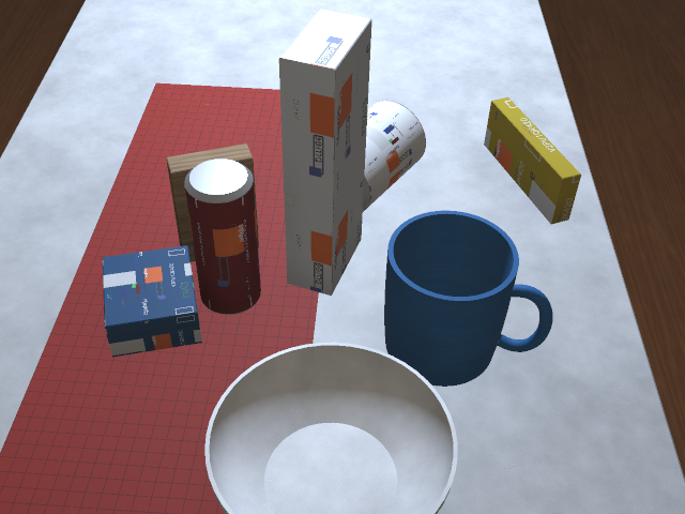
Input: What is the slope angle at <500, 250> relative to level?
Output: ~90 degrees.
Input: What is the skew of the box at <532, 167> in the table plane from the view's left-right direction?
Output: ~69 degrees.
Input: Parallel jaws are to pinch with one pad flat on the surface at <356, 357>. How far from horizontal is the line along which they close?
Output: ~9 degrees.
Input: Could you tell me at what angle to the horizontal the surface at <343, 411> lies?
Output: ~34 degrees.
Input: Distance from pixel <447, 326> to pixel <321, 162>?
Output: ~0.158 metres.
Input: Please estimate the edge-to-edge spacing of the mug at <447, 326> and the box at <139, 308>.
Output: ~0.151 metres.
